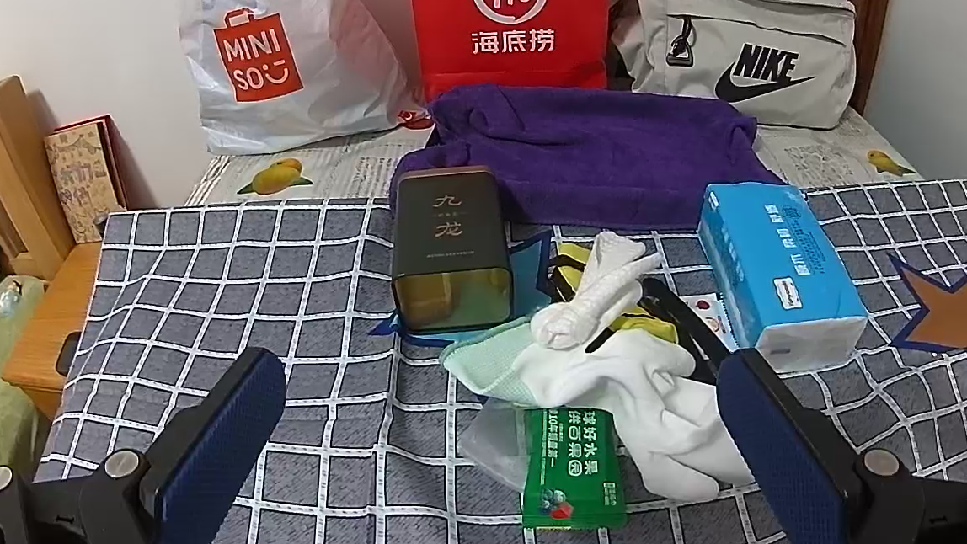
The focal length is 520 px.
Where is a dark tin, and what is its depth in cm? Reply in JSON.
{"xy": [449, 252], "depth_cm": 34.5}
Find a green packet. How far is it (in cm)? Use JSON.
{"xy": [571, 462], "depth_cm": 26.9}
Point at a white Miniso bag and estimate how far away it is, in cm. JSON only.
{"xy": [268, 16], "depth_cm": 45.6}
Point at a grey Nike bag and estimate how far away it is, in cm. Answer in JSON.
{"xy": [739, 58], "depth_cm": 56.8}
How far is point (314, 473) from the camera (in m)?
0.27
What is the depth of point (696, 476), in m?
0.24
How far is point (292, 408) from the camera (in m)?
0.31
